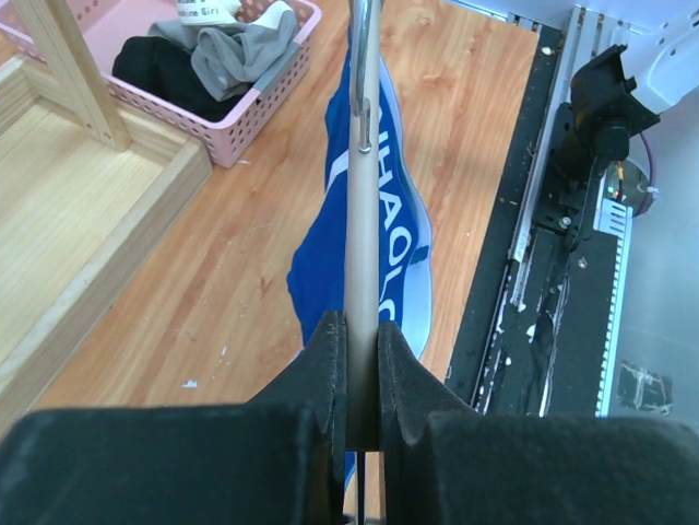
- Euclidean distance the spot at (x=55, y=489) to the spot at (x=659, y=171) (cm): 70.5
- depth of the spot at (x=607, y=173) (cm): 57.7
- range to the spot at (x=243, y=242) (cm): 50.6
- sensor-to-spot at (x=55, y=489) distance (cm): 3.2
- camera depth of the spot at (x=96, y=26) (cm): 61.0
